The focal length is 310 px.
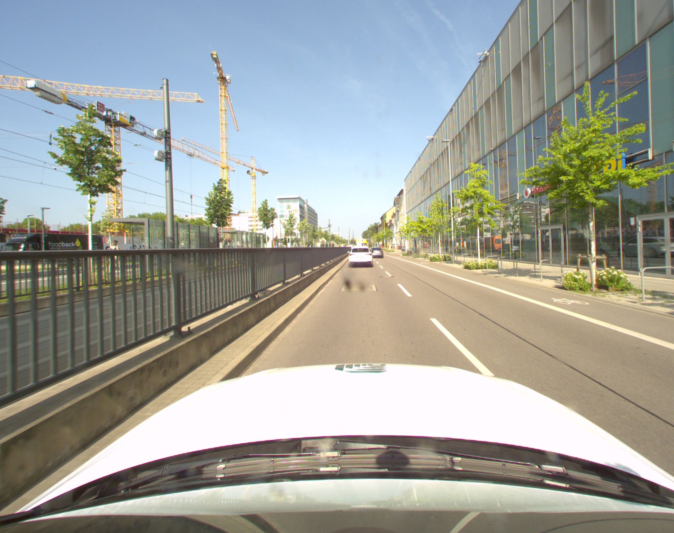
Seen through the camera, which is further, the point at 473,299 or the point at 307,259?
the point at 307,259

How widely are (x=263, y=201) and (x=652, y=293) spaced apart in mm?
28453

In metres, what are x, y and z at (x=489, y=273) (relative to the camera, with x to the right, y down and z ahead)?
(8.08, 0.36, 16.01)

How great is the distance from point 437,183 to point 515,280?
33450mm

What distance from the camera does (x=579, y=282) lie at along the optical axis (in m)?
9.86

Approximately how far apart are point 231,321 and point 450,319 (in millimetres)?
4187

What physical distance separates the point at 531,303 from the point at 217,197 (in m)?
18.5

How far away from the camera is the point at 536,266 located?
17706 mm

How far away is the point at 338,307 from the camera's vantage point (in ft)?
25.6

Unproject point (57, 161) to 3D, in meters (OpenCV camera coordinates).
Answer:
(-8.64, -3.24, 10.04)

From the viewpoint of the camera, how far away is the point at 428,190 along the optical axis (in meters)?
49.1

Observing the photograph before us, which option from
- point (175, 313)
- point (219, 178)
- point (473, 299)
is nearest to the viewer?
point (175, 313)

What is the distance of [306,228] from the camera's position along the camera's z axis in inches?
1996

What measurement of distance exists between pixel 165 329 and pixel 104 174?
9.75m

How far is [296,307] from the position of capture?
7264mm

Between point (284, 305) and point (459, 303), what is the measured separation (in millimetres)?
4465

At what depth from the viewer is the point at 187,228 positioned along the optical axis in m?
19.0

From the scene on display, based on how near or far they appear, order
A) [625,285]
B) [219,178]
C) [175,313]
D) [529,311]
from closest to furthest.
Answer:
[175,313] < [529,311] < [625,285] < [219,178]

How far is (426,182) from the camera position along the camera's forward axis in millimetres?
50511

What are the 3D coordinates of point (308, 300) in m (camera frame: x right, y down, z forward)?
(-0.75, 0.90, 8.70)

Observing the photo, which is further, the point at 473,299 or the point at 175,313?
the point at 473,299

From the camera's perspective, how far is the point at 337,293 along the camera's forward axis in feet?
33.1
